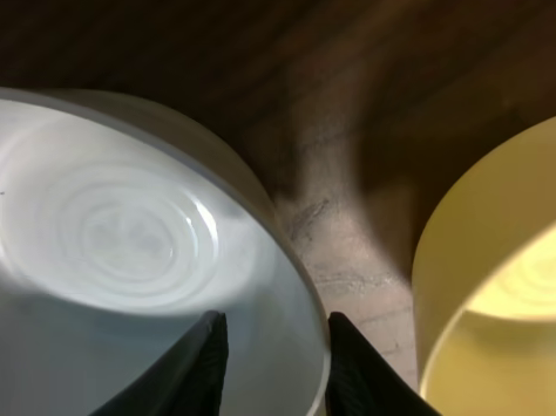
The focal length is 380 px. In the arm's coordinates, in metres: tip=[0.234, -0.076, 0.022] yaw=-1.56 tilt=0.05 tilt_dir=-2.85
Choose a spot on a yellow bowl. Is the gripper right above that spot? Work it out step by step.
Yellow bowl: pixel (530, 267)
Going straight down, the gripper lands at: (269, 269)
Gap right in the picture ≈ 0.085 m
Gap up in the picture ≈ 0.000 m
Picture right, in the arm's axes = (cos(yaw), sin(yaw)) = (cos(-1.56), sin(-1.56)) = (0.011, -1.000)
Picture up, in the arm's axes = (-sin(yaw), cos(yaw)) = (1.000, 0.011)
Move = gap right × picture right + gap up × picture up = 0.085 × (0.011, -1.000) + 0.000 × (1.000, 0.011) = (0.001, -0.085) m
New position = tip + move = (0.234, -0.076) + (0.001, -0.085) = (0.235, -0.161) m
Length of the move = √(0.001² + (-0.085)²) = 0.085 m
Lined up (within 0.02 m)? 0.085 ≥ 0.02, so no
